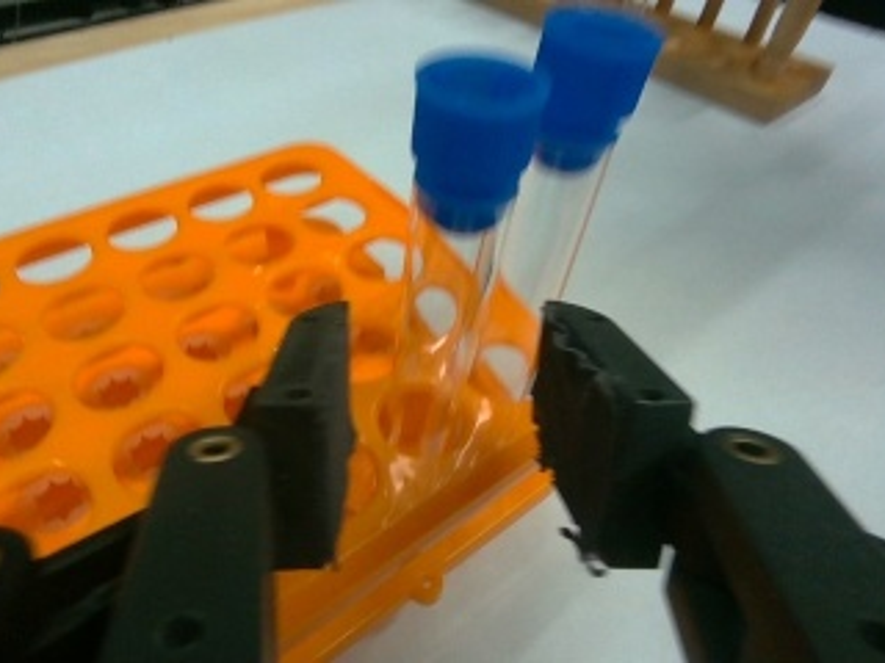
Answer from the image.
The orange rack @ <17, 366> is where the test tube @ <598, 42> has to end up. Which way does it move, left or right?
left
Considering only width, is the blue cap @ <482, 95> narrow enough to pass between fingers opened to 3.1 cm?
Yes.
which way does the blue cap @ <482, 95> need to move to get to the orange rack @ <17, 366>? left or right?
left
